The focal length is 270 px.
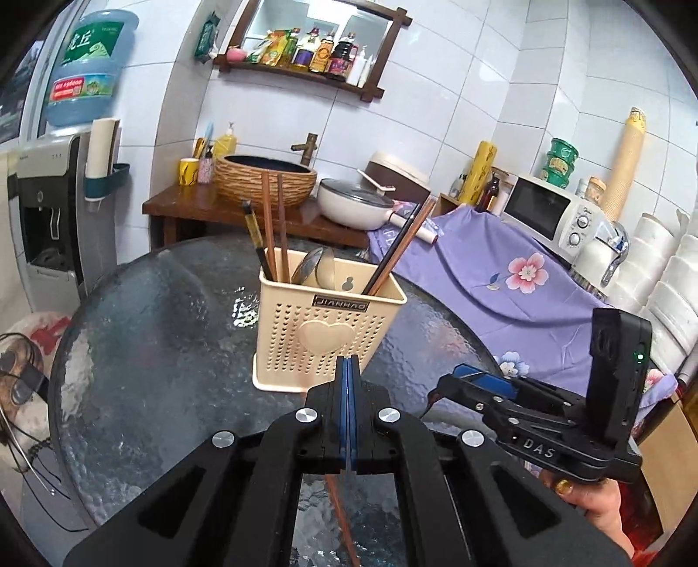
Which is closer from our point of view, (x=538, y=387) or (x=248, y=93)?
(x=538, y=387)

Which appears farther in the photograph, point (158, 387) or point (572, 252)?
point (572, 252)

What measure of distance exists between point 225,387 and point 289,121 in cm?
115.0

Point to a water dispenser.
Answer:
(49,209)

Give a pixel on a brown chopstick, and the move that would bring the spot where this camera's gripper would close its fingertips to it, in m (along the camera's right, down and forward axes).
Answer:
(339, 514), offset (-0.008, 0.184, 0.067)

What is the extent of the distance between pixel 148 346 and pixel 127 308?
0.324 ft

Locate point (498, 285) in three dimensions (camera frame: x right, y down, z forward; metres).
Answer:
(0.532, -0.029, 0.843)

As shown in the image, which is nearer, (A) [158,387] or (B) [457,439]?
(B) [457,439]

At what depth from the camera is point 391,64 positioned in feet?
2.992

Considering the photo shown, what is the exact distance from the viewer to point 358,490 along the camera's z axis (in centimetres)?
22.7

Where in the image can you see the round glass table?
(165, 331)

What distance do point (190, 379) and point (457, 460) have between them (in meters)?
0.314

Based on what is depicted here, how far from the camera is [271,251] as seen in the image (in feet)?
0.870

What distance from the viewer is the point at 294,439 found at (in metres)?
0.070

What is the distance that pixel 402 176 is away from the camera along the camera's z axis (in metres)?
1.020

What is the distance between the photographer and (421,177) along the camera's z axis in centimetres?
111.0

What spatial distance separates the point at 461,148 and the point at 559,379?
4.043ft

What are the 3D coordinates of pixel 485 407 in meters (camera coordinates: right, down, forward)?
(0.092, 0.077, 0.152)

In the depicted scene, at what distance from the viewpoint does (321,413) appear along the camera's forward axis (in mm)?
84

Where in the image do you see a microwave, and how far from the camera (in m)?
(554,214), 0.767 m

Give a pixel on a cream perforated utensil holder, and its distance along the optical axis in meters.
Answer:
(332,331), 0.264 meters

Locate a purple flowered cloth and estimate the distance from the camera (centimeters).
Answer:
(502, 279), 84.5 centimeters

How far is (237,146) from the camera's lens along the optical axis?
101.4 cm
